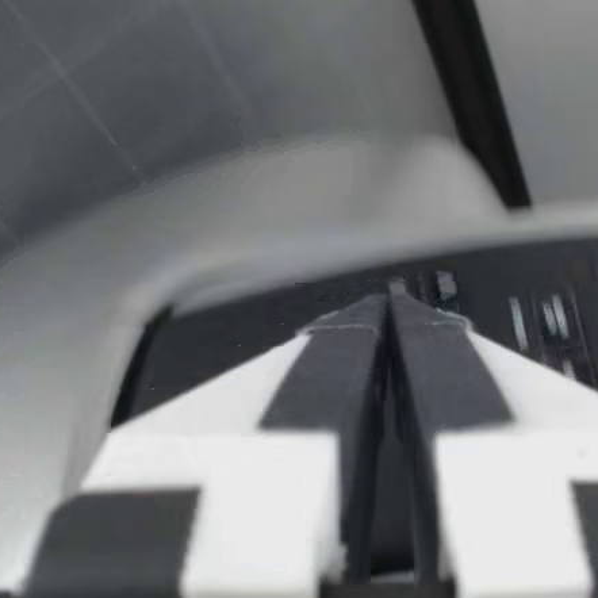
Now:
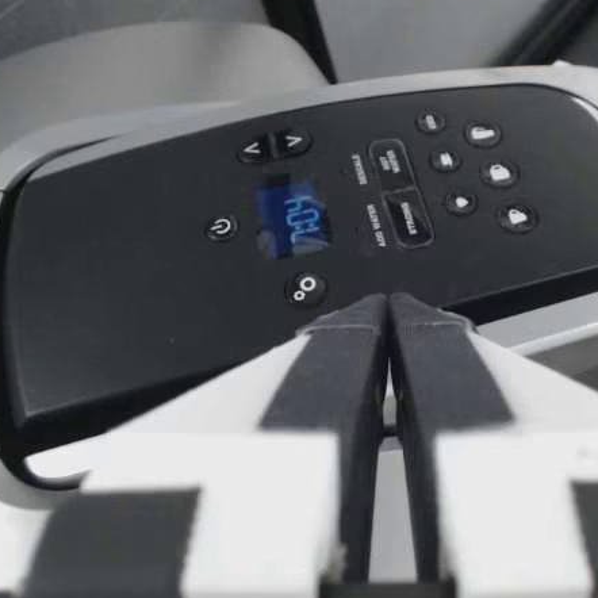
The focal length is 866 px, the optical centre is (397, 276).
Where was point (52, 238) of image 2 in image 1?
[184, 381]
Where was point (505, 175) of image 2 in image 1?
out of view
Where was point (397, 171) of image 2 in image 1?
[563, 326]
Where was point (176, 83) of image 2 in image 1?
[331, 204]
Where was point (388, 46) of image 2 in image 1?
[583, 135]
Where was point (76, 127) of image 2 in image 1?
[225, 253]
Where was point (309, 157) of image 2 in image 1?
[461, 303]
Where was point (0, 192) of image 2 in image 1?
[140, 325]
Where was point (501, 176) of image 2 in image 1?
out of view
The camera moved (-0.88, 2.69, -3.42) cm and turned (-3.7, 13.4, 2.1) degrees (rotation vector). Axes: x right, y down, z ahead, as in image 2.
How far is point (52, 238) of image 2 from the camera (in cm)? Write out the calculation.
Match in image 1: (184, 381)
Lens distortion: small
With the camera's turn undone = (184, 381) rotated by (3.7, -13.4, -2.1) degrees = (-43, 344)
Disparity in y = 344 − 238 = 106 px
Pixels from centre = 344 − 276 = 68 px
Depth = (focal length × move down − pixels from centre × move ahead) ÷ disparity = (866 × 2.69 − 68 × (-3.42)) ÷ 106 = (2329.54 − (-232.56)) ÷ 106 = 2562.1 ÷ 106 = 24.2 cm
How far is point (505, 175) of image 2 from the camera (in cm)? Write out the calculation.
Match in image 1: out of view, so can't triangulate
Estimated depth ≈ 24.0 cm
